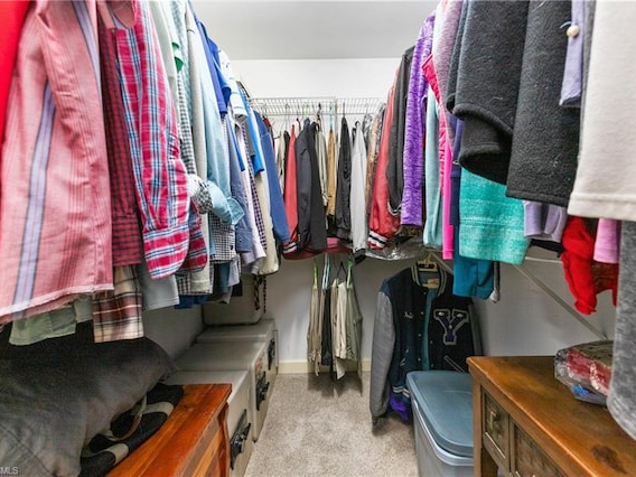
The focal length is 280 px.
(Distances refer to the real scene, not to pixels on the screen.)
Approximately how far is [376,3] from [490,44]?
1.37 meters

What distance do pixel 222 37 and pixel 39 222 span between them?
1792 mm

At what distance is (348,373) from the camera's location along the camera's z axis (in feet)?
6.29

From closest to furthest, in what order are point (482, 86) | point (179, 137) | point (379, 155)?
point (482, 86) < point (179, 137) < point (379, 155)

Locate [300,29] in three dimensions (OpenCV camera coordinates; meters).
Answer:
(-0.09, -1.18, 1.57)

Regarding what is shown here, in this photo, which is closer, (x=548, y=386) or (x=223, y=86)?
(x=548, y=386)

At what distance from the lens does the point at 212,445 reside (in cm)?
78

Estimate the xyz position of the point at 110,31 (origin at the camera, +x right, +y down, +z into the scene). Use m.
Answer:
(-0.30, -0.30, 0.42)

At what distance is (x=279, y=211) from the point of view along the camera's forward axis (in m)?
1.25

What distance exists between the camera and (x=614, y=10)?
24 centimetres

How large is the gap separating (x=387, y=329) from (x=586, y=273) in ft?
3.46

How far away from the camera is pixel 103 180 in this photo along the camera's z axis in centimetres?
39

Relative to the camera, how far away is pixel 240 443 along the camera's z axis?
1.07m

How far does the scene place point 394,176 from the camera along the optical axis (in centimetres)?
105

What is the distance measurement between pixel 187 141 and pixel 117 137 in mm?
147

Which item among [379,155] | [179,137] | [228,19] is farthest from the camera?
[228,19]

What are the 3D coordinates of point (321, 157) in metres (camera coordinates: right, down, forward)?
(0.03, -0.47, 1.60)

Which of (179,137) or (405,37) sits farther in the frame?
(405,37)

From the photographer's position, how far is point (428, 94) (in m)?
0.78

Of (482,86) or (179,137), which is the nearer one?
(482,86)

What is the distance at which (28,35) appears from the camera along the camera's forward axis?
1.11ft

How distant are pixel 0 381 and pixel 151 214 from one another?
1.49 feet

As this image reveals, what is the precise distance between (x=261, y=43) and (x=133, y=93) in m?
1.60
